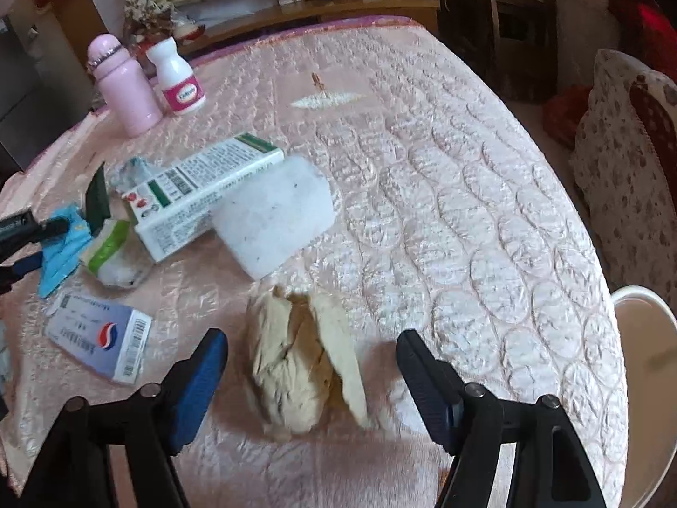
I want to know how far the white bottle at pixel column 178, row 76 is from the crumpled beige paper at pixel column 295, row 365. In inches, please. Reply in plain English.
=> Taking depth into account, the white bottle at pixel column 178, row 76 and the crumpled beige paper at pixel column 295, row 365 are 14.2 in apart.
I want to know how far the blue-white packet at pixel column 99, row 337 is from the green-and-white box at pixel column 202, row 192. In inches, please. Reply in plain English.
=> Taking depth into account, the blue-white packet at pixel column 99, row 337 and the green-and-white box at pixel column 202, row 192 are 4.4 in apart.
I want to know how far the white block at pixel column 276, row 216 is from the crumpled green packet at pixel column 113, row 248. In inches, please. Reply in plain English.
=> Taking depth into account, the white block at pixel column 276, row 216 and the crumpled green packet at pixel column 113, row 248 are 5.5 in apart.
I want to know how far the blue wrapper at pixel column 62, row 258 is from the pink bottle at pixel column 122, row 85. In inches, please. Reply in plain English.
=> Taking depth into account, the blue wrapper at pixel column 62, row 258 and the pink bottle at pixel column 122, row 85 are 9.3 in apart.
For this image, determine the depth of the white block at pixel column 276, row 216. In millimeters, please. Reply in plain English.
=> Relative to the camera, the white block at pixel column 276, row 216 sits at a depth of 130 mm.
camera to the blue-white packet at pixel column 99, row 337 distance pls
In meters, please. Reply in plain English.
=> From the viewpoint of this photo, the blue-white packet at pixel column 99, row 337 is 0.136 m away.
